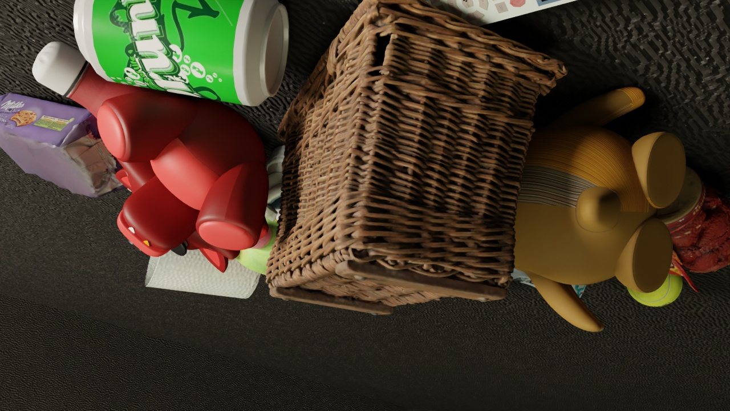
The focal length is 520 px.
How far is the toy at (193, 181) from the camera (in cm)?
47.7
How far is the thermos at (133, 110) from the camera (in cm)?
54.4
